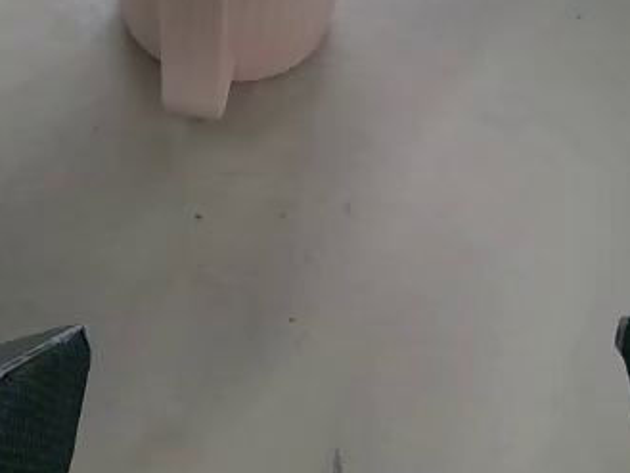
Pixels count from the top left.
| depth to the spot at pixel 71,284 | 18.8cm |
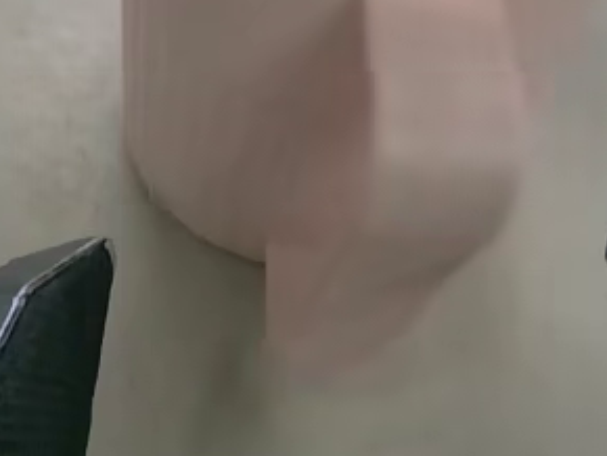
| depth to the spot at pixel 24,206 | 14.9cm |
